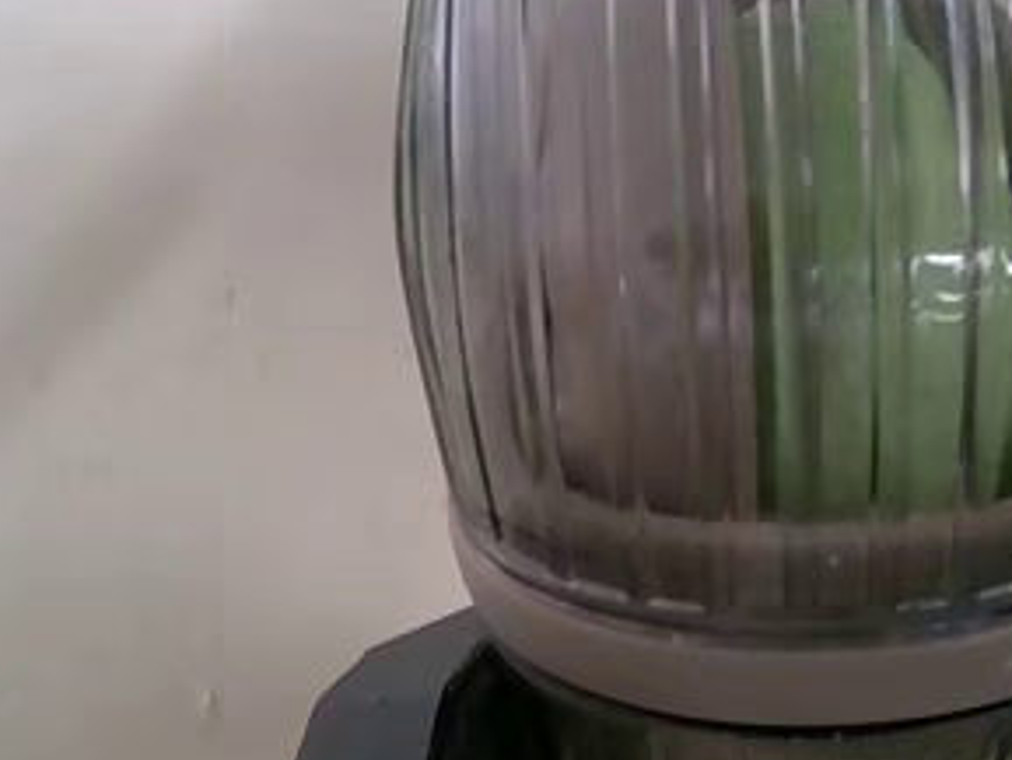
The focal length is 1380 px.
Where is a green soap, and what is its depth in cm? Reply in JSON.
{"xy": [863, 334], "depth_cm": 6.4}
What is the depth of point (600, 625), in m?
0.071
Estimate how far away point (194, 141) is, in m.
0.252
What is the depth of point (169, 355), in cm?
20.3
